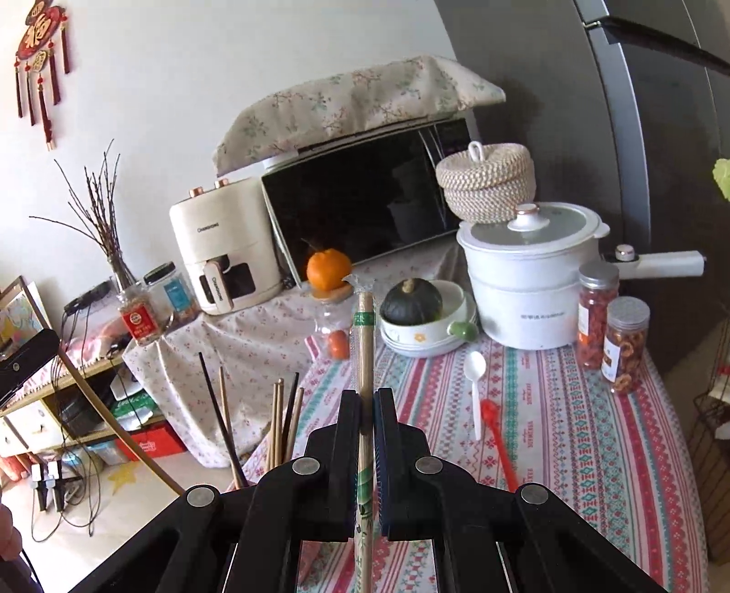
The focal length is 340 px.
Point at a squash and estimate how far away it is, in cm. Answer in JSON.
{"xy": [414, 301], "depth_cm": 55.1}
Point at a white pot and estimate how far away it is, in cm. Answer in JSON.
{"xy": [523, 262], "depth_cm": 40.9}
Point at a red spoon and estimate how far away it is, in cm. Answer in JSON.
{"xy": [490, 410], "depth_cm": 41.7}
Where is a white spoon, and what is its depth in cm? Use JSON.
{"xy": [475, 365], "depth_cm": 49.5}
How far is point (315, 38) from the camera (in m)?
0.76
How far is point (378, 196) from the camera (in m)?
0.68
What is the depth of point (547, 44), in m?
0.46
